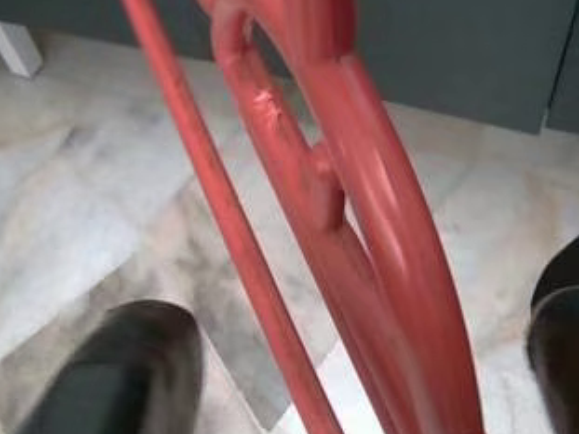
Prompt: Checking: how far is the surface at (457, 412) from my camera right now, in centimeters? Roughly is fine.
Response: Its depth is about 9 centimeters.

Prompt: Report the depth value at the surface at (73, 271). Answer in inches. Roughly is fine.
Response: The depth is 39 inches.

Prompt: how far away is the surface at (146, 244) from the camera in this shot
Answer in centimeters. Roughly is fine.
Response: Estimated at 99 centimeters.

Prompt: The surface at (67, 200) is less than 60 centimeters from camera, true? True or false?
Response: False.

